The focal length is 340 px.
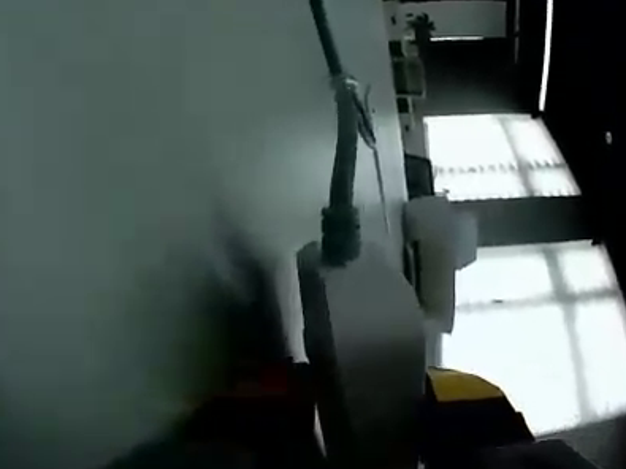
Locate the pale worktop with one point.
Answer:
(70, 152)

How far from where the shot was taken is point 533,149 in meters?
3.395

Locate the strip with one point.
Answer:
(362, 357)

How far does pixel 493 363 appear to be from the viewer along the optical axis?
2.153m

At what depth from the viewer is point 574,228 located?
2.545 meters

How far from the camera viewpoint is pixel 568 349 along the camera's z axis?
6.427 ft

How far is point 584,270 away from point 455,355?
148.2cm

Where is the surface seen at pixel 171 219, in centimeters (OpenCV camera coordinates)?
(-3.3, -0.3, 7.3)

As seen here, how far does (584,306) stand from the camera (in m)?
2.100

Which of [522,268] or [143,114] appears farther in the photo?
[522,268]

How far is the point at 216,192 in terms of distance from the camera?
91mm

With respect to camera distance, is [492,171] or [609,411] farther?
[492,171]

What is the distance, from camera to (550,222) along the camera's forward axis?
268.9 centimetres

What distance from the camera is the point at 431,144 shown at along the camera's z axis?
12.776ft

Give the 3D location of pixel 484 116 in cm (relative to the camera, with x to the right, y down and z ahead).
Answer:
(236.5, -165.1, 401.9)

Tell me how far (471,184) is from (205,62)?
3720mm

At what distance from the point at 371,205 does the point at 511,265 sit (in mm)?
2808

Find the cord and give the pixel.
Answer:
(341,103)

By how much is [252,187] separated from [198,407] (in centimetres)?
7.1

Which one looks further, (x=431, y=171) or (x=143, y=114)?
(x=431, y=171)
